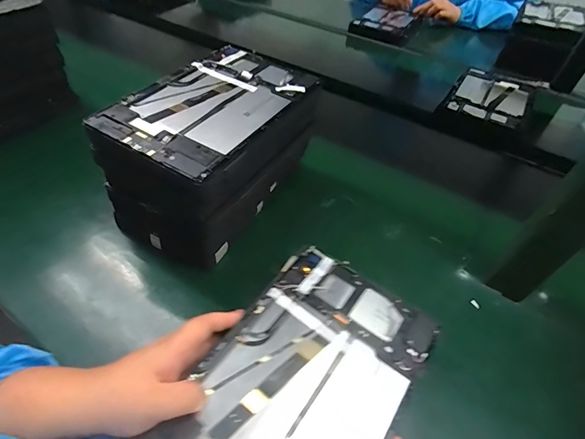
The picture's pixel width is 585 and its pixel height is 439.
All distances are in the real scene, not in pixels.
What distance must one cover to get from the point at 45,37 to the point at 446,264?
0.65 m

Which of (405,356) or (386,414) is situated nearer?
(386,414)

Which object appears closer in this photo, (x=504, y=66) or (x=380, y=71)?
(x=504, y=66)

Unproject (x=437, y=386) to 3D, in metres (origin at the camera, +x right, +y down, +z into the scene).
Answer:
(0.141, 0.163, 0.358)

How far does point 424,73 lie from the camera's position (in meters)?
1.25

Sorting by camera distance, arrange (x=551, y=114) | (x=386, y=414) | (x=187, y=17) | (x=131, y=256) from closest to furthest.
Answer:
(x=386, y=414) < (x=131, y=256) < (x=551, y=114) < (x=187, y=17)

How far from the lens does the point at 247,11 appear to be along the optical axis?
1369mm

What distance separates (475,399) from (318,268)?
194 millimetres

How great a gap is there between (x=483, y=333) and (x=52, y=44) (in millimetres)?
705

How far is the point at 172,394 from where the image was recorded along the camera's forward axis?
0.25 metres

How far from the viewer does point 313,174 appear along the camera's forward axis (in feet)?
1.71

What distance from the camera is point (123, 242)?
42.9cm

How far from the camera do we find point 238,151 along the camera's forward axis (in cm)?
33.1

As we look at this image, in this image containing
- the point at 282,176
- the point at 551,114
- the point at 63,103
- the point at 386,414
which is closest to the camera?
the point at 386,414

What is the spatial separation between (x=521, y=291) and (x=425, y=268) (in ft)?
0.33

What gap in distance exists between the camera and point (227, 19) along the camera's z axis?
1.35 meters

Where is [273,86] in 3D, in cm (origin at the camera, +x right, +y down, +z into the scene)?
(-2.3, -15.6, 41.7)

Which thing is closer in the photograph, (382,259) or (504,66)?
(382,259)

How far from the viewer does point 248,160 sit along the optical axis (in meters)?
0.35

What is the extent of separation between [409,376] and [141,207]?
31.6 cm

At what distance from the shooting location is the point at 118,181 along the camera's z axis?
0.38m

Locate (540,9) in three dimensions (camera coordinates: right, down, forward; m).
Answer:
(0.639, -0.544, 0.967)

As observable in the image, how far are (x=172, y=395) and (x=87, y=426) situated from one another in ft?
0.20
